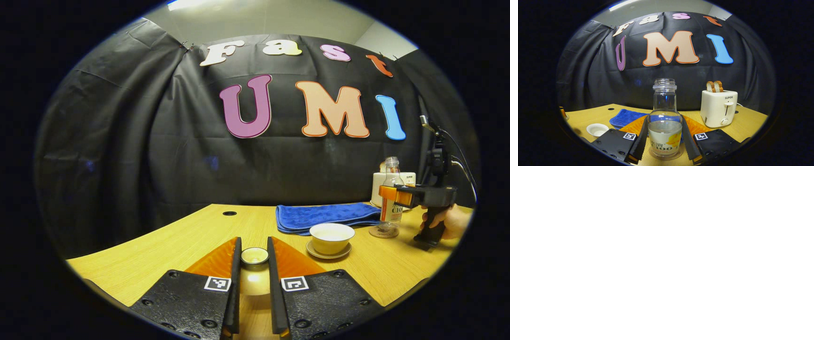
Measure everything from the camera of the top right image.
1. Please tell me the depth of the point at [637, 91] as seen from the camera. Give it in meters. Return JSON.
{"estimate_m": 0.532}
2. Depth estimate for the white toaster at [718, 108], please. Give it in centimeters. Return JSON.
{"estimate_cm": 20.2}
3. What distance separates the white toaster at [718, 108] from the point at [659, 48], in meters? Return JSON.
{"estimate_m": 0.508}
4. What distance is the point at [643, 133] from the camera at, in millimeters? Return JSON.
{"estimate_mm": 76}
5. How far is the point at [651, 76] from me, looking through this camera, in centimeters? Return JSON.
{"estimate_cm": 49.0}
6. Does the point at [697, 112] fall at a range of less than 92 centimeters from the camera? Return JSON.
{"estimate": true}
